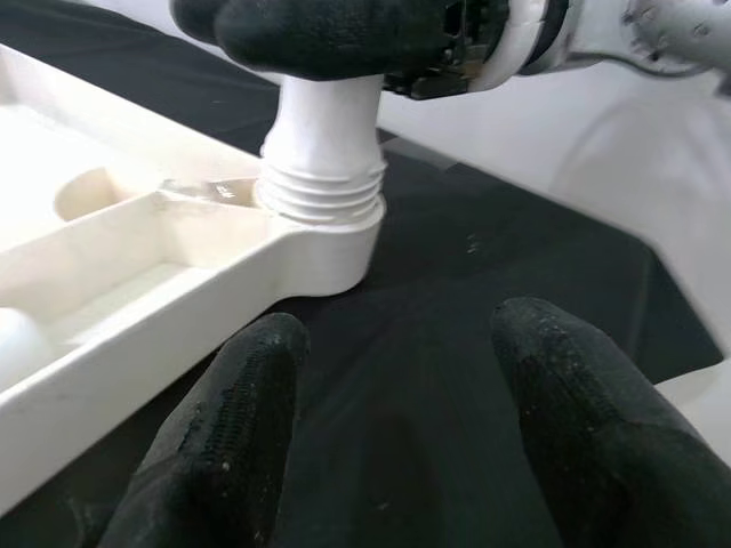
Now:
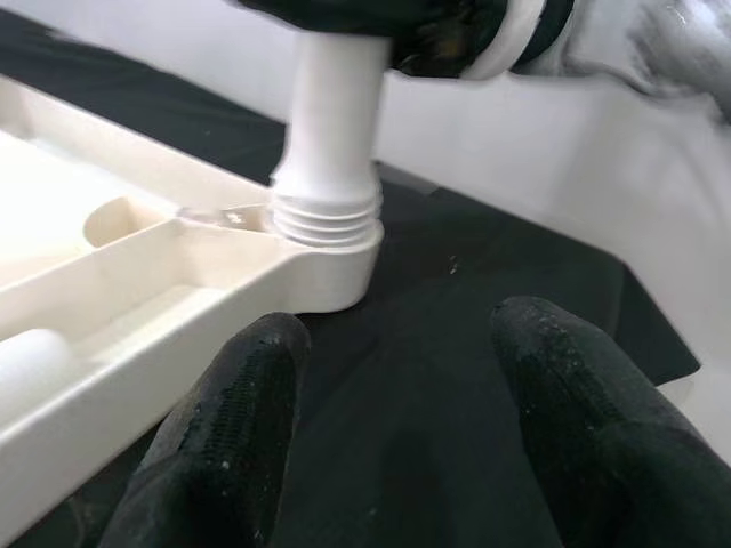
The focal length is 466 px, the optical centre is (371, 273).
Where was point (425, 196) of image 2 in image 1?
[441, 171]
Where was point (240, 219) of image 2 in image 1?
[230, 193]
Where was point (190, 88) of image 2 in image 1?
[197, 53]
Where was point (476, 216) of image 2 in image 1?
[494, 193]
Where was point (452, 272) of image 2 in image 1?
[470, 251]
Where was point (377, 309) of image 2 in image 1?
[381, 293]
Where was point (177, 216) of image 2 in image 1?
[159, 188]
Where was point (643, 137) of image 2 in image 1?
[682, 108]
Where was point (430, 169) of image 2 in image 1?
[446, 142]
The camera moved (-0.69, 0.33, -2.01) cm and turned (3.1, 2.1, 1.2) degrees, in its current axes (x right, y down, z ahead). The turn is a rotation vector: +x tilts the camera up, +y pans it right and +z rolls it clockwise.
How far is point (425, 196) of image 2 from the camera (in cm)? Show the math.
In image 1: (441, 171)
Lens distortion: small
With the camera's turn undone = (441, 171) rotated by (-3.1, -2.1, -1.2) degrees = (421, 196)
Parallax in x = 421 − 425 = -4 px, too small to triangulate
Depth ≈ 41.1 cm
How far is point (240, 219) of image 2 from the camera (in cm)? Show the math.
In image 1: (230, 193)
Lens distortion: small
With the camera's turn undone = (230, 193) rotated by (-3.1, -2.1, -1.2) degrees = (211, 221)
Parallax in x = 211 − 240 = -29 px
Pixels from centre = 211 − 371 = -160 px
Depth = (focal length × move right − pixels from centre × move ahead) / parallax = (466 × (-0.69) − (-160) × (-2.01)) / (-29) = (-321.54 − 321.6) / (-29) = -643.14 / (-29) = 22.2 cm
